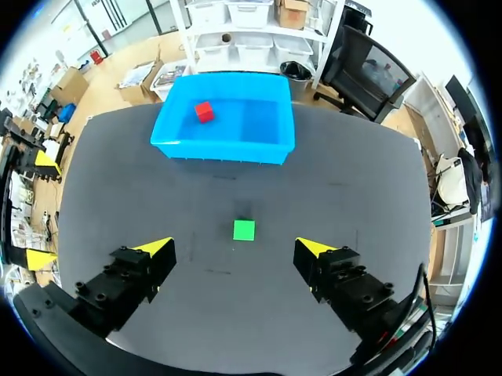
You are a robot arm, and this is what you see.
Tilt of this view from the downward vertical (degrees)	14 degrees
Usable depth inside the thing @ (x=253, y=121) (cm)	7.0 centimeters
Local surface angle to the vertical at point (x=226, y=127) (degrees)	89 degrees
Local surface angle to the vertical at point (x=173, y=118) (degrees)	4 degrees
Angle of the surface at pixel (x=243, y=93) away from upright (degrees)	6 degrees
